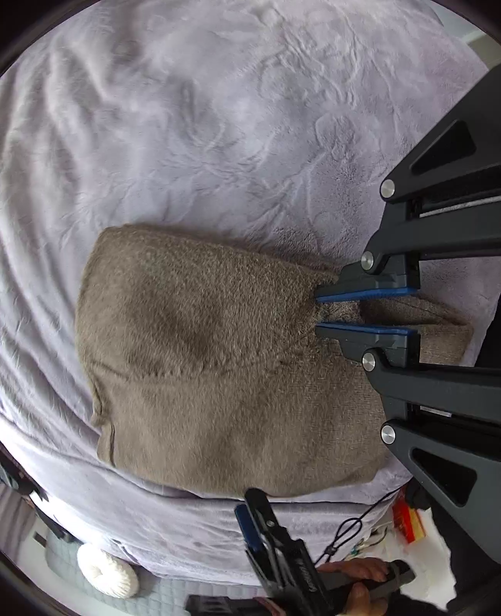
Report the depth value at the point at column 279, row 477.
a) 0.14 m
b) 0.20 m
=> a
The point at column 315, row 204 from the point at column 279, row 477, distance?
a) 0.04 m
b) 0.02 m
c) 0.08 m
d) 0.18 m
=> d
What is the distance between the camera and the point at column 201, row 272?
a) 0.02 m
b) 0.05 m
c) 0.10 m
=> c
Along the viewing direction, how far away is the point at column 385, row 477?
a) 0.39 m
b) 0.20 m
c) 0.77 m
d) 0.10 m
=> b
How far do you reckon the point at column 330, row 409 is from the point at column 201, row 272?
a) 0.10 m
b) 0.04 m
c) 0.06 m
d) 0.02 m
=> a
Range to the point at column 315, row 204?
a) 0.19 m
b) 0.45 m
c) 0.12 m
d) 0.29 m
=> c
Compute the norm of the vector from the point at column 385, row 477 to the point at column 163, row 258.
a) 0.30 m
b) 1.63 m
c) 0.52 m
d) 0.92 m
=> a
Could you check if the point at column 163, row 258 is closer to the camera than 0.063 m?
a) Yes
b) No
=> b
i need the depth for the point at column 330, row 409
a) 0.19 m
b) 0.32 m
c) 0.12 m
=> c
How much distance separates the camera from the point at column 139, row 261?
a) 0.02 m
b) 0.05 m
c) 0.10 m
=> c
